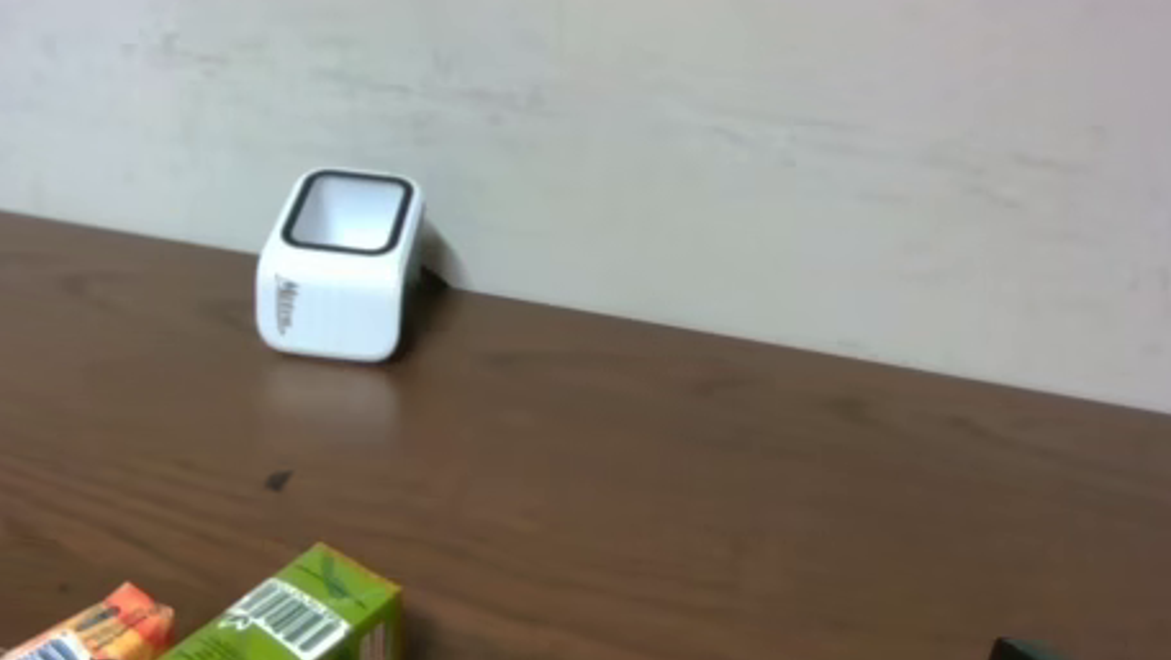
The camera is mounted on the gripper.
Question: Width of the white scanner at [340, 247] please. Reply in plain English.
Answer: In reality, the white scanner at [340, 247] is 8.9cm wide.

